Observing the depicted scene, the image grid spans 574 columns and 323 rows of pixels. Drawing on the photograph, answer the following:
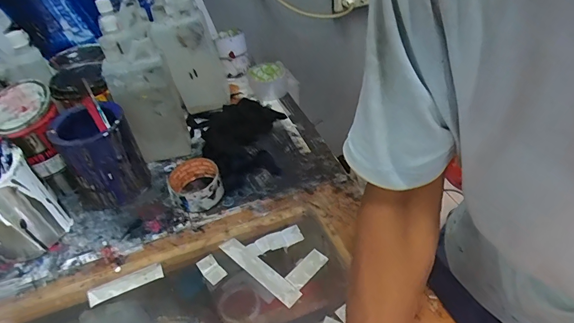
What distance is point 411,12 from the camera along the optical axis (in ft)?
0.877

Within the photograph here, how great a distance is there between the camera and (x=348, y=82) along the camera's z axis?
131.4cm

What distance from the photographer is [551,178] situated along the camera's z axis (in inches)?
9.83

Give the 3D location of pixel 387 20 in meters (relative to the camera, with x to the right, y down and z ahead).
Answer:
(0.077, -0.109, 0.287)

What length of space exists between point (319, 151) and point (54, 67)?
1.601ft

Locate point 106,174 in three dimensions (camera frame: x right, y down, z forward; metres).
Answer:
(-0.273, 0.019, 0.562)

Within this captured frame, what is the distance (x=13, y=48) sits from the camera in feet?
1.908

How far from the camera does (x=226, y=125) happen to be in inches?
29.19

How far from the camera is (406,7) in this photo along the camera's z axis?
268 mm

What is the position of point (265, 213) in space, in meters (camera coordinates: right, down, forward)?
(-0.033, 0.082, 0.581)

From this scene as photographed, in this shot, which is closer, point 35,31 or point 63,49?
point 35,31

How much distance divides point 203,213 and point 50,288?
22.7 centimetres

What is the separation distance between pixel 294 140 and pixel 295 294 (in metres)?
0.306

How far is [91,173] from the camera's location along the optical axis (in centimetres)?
55.3

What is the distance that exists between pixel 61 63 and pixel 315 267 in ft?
1.826

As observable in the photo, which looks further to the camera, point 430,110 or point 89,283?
point 89,283

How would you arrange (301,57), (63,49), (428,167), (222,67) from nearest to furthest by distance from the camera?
(428,167)
(63,49)
(222,67)
(301,57)

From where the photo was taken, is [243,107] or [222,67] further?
[222,67]

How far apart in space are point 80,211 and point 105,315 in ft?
0.609

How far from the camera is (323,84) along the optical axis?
1.266 meters

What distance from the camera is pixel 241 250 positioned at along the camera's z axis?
21.20 inches

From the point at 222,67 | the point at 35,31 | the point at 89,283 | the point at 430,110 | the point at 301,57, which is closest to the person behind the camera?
the point at 430,110

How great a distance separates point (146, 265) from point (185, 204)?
0.335ft
